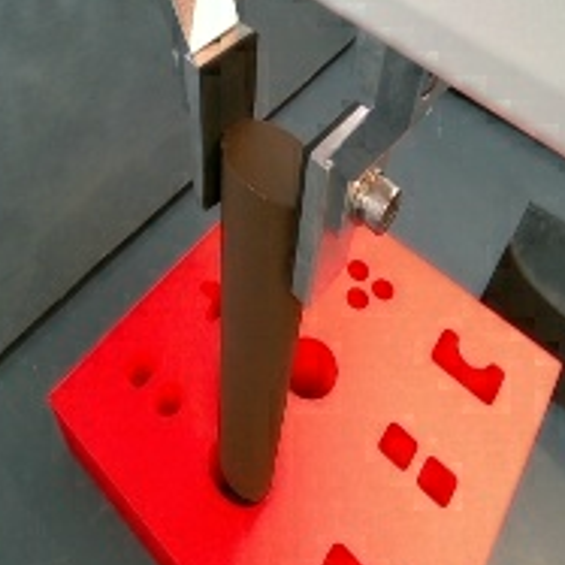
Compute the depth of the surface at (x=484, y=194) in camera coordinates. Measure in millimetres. Around 481 mm.
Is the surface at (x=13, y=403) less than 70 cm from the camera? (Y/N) Y.
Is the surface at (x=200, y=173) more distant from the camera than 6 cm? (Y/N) Y.
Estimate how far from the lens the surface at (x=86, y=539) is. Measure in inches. It's roughly 10.8 in from the lens.
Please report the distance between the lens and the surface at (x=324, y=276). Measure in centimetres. 13.8 cm from the camera.
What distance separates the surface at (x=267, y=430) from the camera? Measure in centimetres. Roughly 20.6 cm from the viewpoint.
